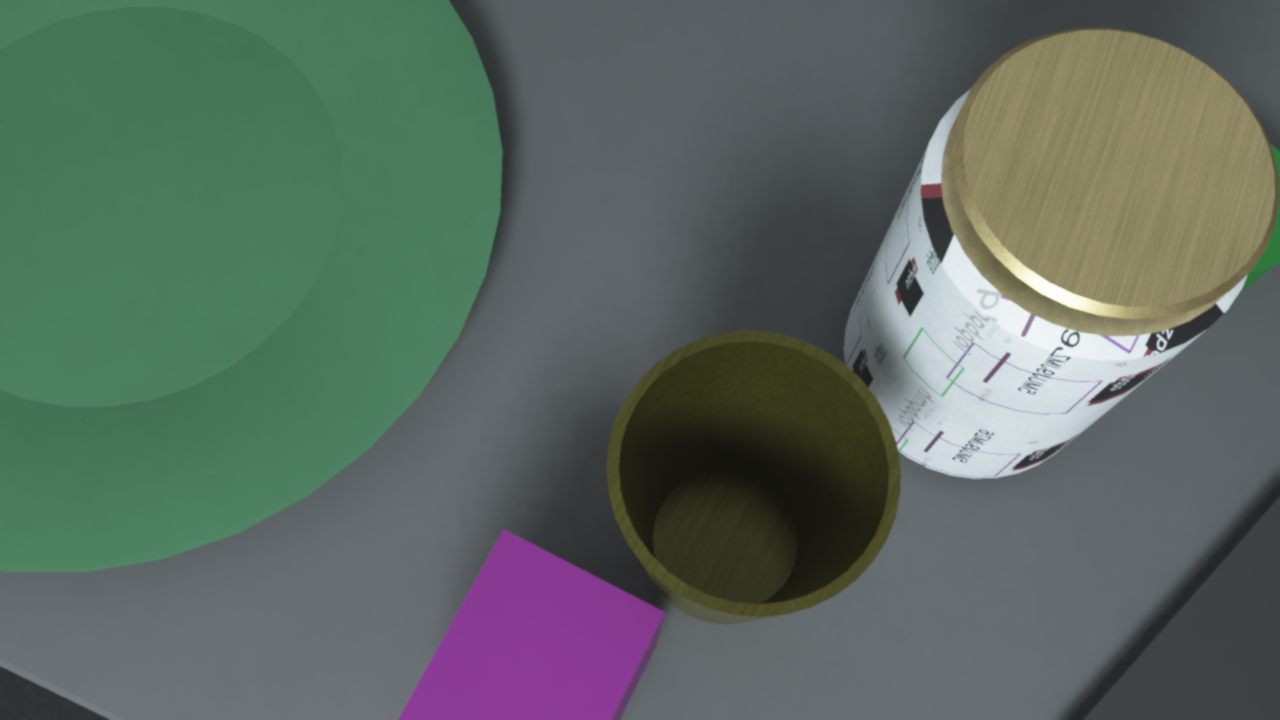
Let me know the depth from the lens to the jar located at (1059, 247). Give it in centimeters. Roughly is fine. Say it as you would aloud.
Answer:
Twenty-eight centimetres.
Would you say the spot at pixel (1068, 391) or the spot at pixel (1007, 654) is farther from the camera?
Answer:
The spot at pixel (1007, 654).
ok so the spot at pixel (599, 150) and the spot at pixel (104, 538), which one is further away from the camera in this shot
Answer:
The spot at pixel (599, 150).
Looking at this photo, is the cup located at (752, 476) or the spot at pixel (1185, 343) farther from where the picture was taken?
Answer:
The cup located at (752, 476).
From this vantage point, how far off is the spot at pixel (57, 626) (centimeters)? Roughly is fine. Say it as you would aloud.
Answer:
Thirty-nine centimetres.
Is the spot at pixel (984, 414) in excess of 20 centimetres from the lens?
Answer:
Yes.
